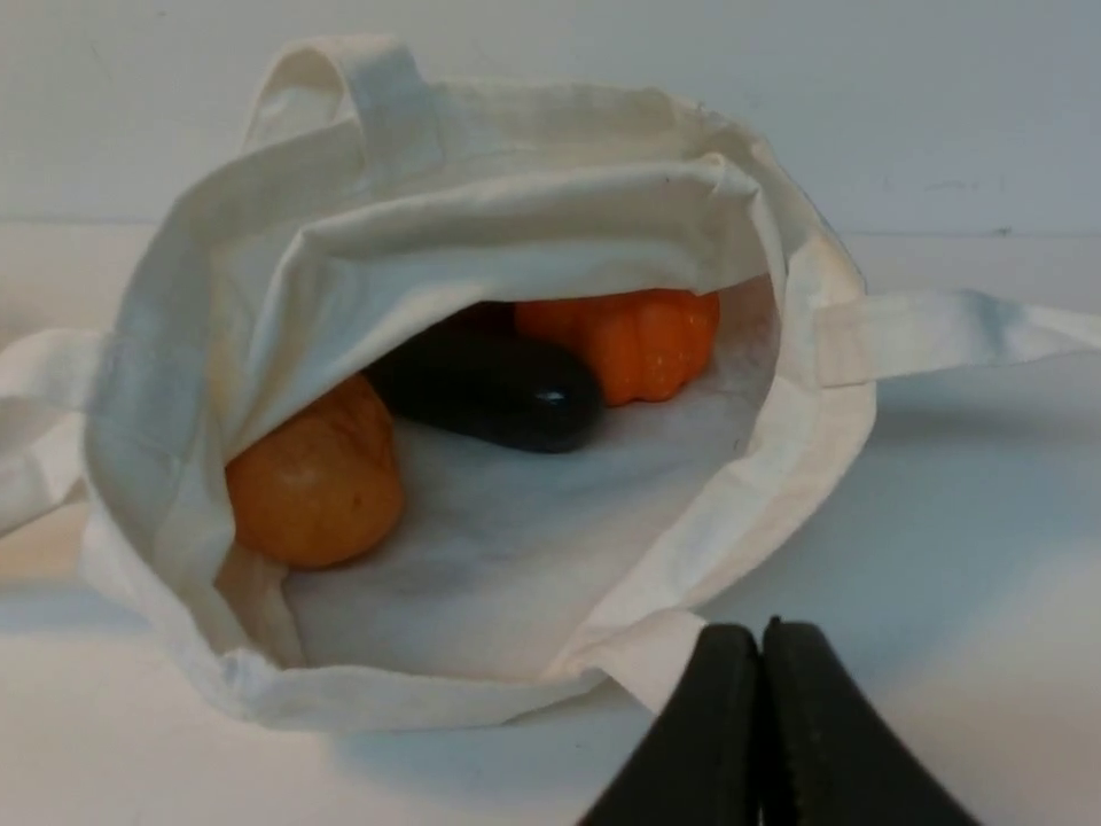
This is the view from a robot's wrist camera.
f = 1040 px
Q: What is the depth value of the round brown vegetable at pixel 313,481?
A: It's 31.9 cm away.
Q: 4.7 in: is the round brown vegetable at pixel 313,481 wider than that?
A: No
